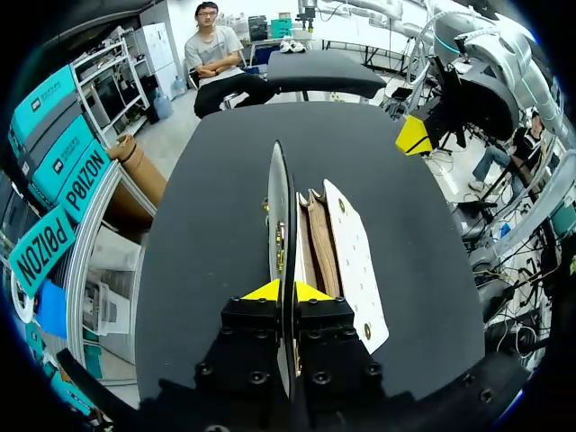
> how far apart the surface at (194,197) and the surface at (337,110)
536 mm
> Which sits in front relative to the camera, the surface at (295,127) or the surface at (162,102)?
The surface at (295,127)
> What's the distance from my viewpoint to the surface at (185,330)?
244 mm
